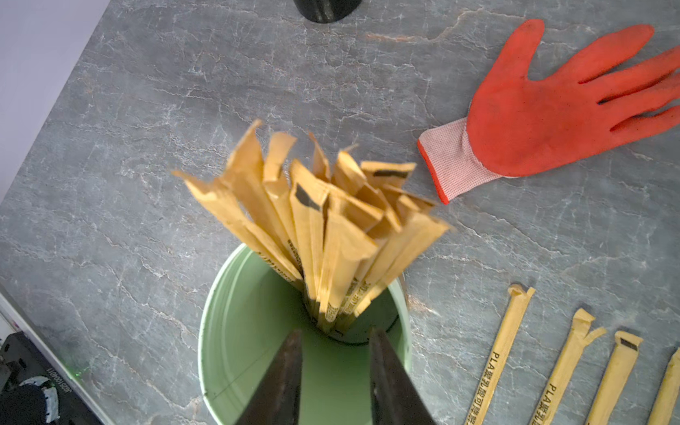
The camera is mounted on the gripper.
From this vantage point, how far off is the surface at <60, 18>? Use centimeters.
It's about 36.7 centimeters away.
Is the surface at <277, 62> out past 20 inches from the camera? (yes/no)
no
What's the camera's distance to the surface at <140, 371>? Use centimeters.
32.5 centimeters from the camera.
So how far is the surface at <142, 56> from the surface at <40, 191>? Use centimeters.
Somewhere around 23.7 centimeters.
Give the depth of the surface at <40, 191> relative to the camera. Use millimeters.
Close to 383 millimeters.
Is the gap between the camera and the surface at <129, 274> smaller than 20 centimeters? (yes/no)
no
